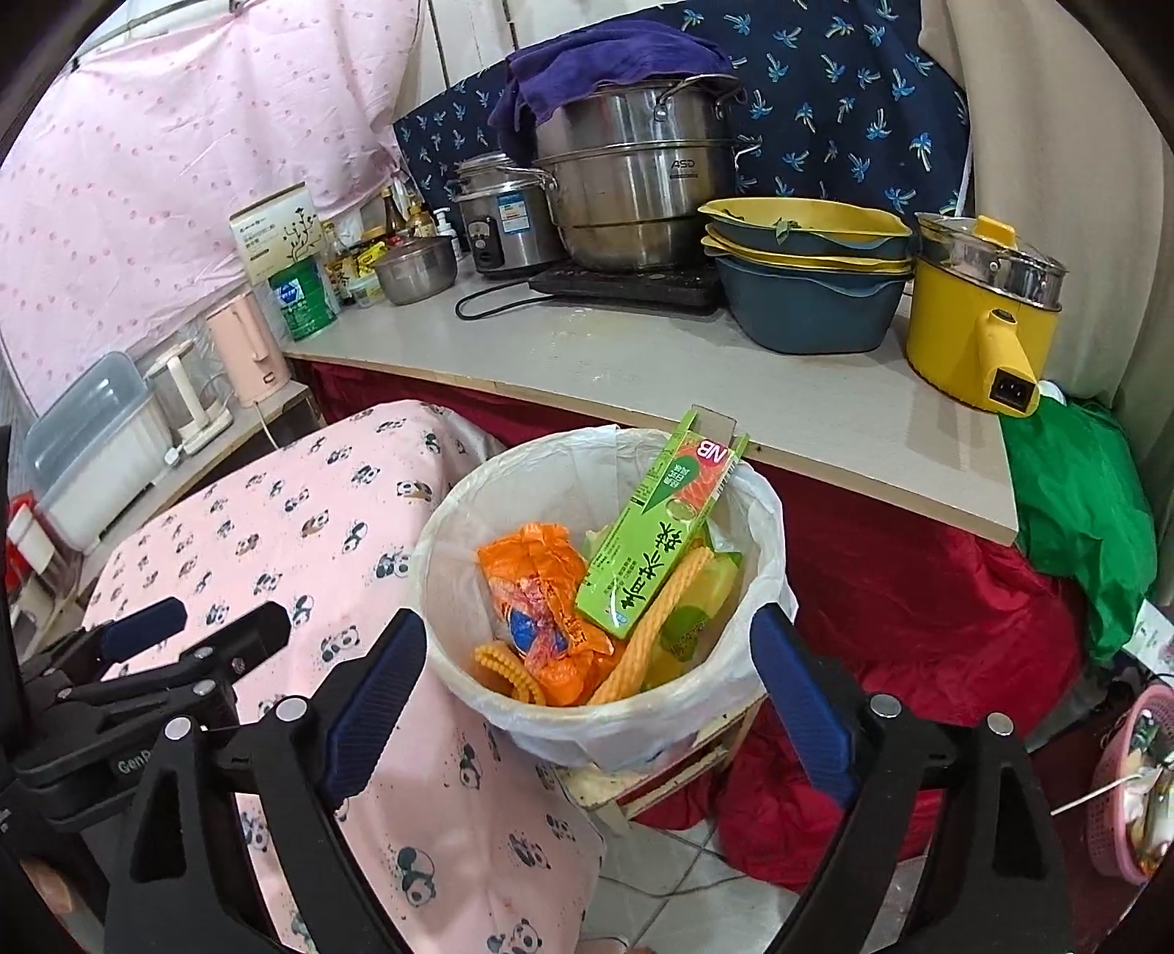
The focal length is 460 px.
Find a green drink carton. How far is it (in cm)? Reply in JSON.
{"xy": [674, 498], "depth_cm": 30.4}
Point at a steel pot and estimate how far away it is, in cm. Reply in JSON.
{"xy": [417, 269], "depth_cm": 79.7}
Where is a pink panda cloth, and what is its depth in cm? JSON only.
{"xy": [467, 836], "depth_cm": 17.6}
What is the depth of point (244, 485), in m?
0.479
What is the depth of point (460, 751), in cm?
22.0
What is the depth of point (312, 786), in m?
0.050
